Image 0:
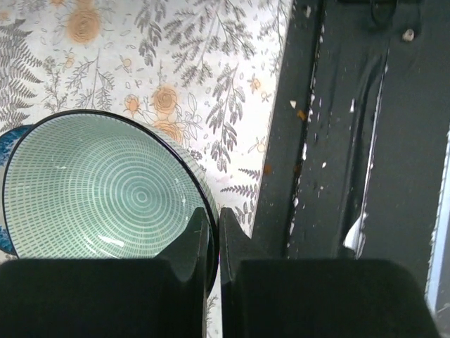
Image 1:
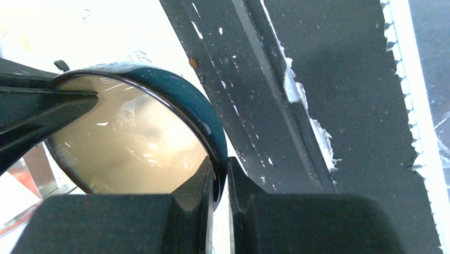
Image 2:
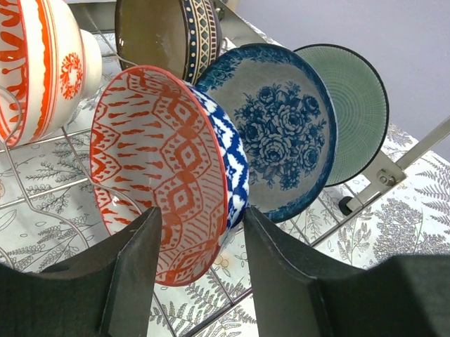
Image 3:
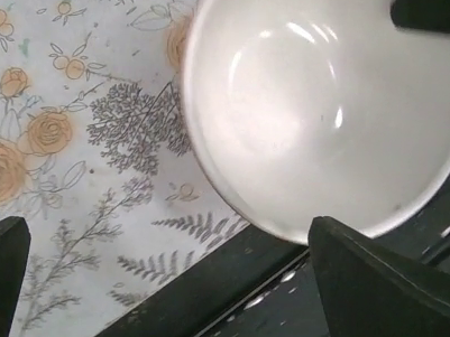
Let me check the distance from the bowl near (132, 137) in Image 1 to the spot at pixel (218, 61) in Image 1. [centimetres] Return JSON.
{"value_cm": 9.2}
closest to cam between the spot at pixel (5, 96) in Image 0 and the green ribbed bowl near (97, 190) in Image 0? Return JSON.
{"value": "green ribbed bowl near (97, 190) in Image 0"}
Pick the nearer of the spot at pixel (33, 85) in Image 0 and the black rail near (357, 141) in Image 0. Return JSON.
{"value": "black rail near (357, 141) in Image 0"}
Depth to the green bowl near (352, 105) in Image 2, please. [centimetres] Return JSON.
{"value_cm": 22.3}
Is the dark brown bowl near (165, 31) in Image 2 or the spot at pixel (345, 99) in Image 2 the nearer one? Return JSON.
{"value": "spot at pixel (345, 99) in Image 2"}
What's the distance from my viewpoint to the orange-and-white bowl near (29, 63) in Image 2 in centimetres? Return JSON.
{"value_cm": 14.8}
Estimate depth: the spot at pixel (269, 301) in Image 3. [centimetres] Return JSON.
{"value_cm": 28.3}
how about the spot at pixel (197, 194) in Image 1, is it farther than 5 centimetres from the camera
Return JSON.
{"value": true}
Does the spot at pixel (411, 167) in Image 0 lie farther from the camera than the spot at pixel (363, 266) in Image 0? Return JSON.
{"value": true}
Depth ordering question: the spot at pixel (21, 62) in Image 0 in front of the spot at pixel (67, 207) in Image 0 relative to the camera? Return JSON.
{"value": false}
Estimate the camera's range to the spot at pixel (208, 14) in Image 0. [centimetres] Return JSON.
{"value_cm": 31.7}
